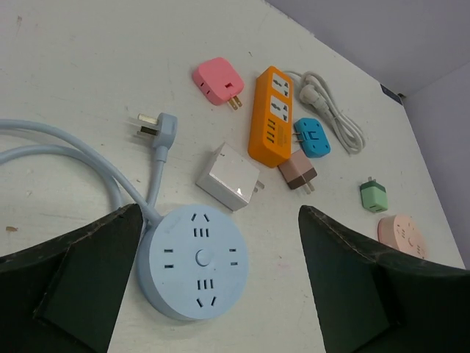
Question: If the picture loses rows of pixels from its top, does the white plug adapter at (229, 176) outlast the orange power strip at (272, 119)?
A: no
B: yes
Answer: B

Question: If the items were listed from top to bottom as they appear in the image, would the white plug adapter at (229, 176) come after the orange power strip at (272, 119)?
A: yes
B: no
Answer: A

